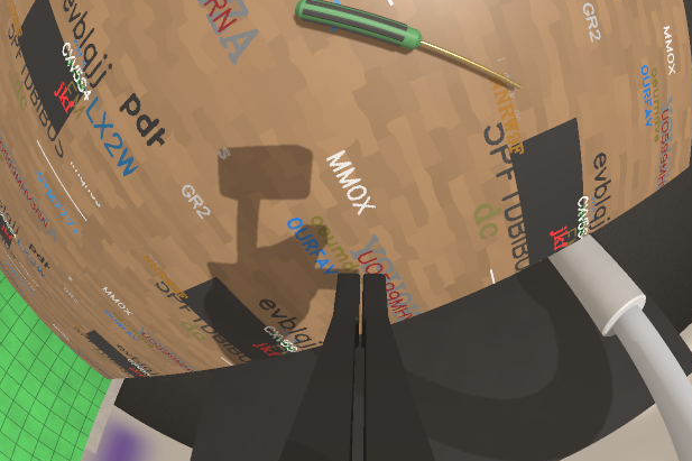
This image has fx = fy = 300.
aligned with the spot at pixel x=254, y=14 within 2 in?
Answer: no
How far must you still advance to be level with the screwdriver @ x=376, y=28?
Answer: about 3.4 in
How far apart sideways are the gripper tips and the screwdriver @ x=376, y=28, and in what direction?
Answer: right: 0.3 in
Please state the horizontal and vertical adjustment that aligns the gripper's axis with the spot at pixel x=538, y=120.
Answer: right: 4.8 in, then up: 1.7 in
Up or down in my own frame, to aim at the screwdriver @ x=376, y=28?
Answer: up
